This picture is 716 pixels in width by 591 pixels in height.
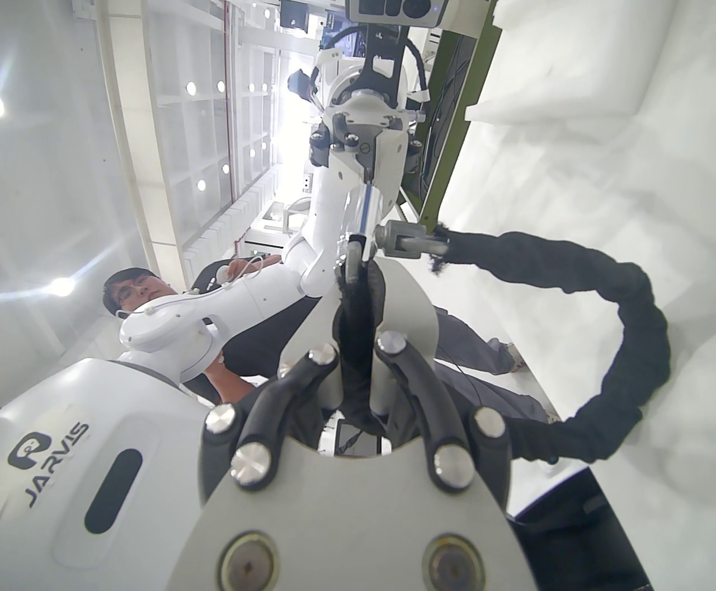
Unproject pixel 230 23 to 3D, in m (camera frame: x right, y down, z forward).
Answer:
(-2.531, -5.246, 4.970)

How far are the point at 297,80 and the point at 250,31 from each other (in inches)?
197.31

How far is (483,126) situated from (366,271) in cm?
47.1

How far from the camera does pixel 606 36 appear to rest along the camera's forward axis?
18.0 centimetres

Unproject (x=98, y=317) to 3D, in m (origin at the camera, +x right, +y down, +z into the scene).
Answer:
(-4.253, 0.528, 4.187)

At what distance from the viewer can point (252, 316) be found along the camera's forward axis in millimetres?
472

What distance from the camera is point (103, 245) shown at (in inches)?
157.73

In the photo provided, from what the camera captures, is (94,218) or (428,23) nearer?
(428,23)

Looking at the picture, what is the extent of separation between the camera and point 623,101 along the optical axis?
194 millimetres

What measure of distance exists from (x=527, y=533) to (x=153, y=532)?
2.608 ft

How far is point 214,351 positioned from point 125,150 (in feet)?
17.178

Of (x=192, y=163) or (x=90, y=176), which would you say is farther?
(x=192, y=163)

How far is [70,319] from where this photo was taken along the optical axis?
3737 millimetres

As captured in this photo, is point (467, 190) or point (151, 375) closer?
point (151, 375)

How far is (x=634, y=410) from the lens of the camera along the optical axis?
0.556 ft

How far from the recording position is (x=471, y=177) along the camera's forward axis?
463mm

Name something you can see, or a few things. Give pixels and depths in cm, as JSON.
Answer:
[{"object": "silver lock cylinder", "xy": [401, 238], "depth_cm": 12.2}]

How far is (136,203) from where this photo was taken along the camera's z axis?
4.317 m
